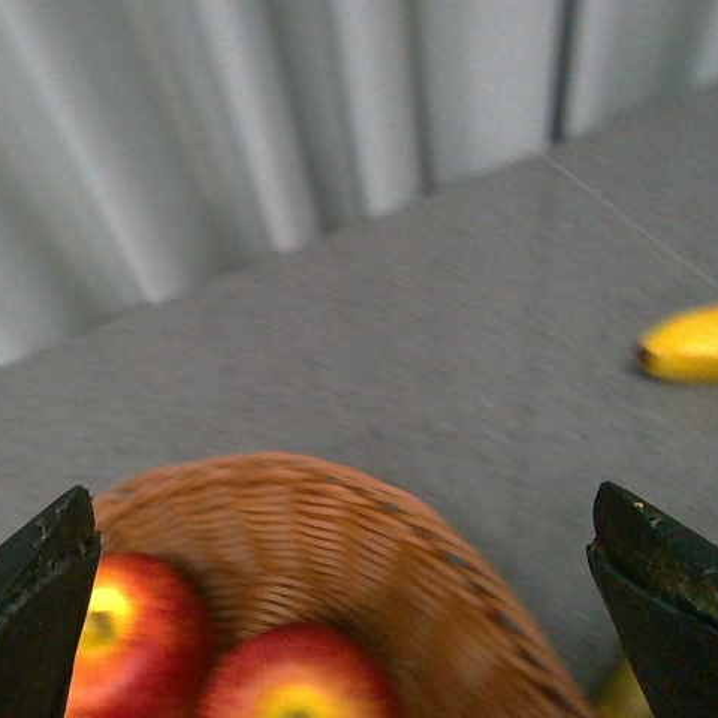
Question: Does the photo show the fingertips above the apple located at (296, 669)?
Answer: Yes.

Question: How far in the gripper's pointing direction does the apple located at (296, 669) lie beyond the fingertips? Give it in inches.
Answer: 1.8 in.

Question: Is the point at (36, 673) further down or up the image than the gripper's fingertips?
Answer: Down.

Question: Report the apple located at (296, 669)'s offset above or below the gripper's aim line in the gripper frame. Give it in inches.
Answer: 4.7 in down.

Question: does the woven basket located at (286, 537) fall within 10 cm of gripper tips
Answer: No.

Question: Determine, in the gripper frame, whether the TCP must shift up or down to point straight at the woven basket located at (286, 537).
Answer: Down.

